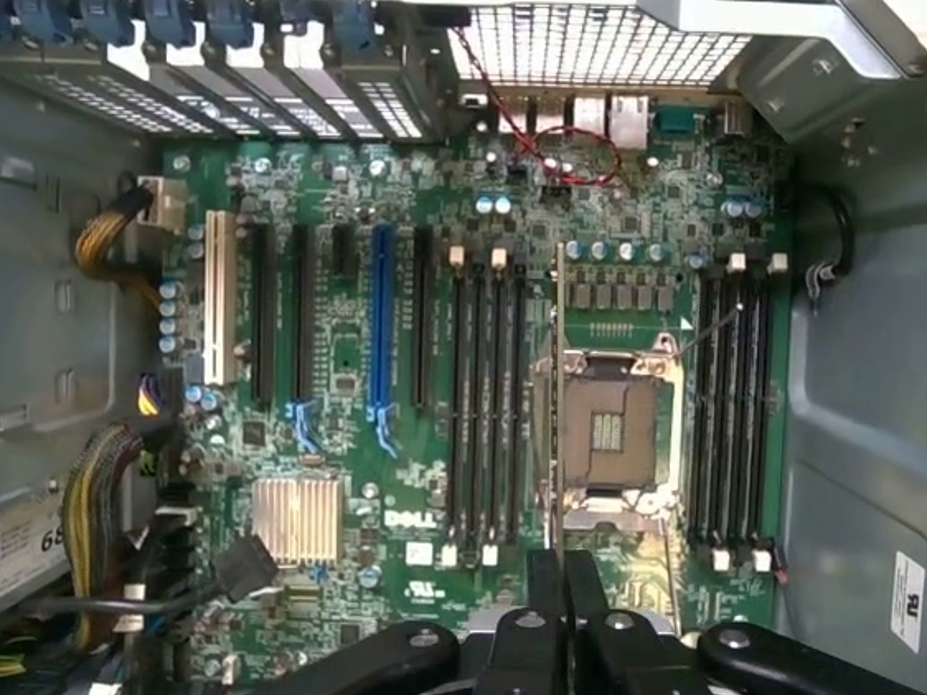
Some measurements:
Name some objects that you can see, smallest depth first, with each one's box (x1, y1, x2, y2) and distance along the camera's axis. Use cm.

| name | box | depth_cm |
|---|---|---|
| yellow and black cable | [74, 173, 160, 309] | 26.5 |
| black cable connector | [23, 535, 277, 616] | 28.6 |
| white expansion slot | [203, 211, 238, 385] | 31.7 |
| black RAM slot | [290, 225, 317, 401] | 32.3 |
| black RAM slot | [251, 225, 277, 408] | 32.3 |
| blue expansion slot | [366, 225, 398, 457] | 32.4 |
| black RAM slot | [332, 225, 360, 279] | 32.4 |
| black RAM slot | [412, 228, 435, 411] | 32.7 |
| black RAM slot | [746, 286, 770, 538] | 32.8 |
| black RAM slot | [505, 264, 528, 543] | 32.9 |
| black RAM slot | [688, 276, 714, 545] | 32.9 |
| black RAM slot | [719, 277, 754, 546] | 32.9 |
| black RAM slot | [706, 277, 736, 546] | 33.0 |
| silver heatsink | [252, 479, 341, 565] | 33.0 |
| black RAM slot | [698, 279, 724, 543] | 33.3 |
| black RAM slot | [487, 271, 506, 540] | 33.3 |
| black RAM slot | [464, 264, 488, 566] | 33.4 |
| green computer motherboard | [163, 107, 790, 682] | 33.5 |
| black RAM slot | [445, 269, 467, 533] | 33.5 |

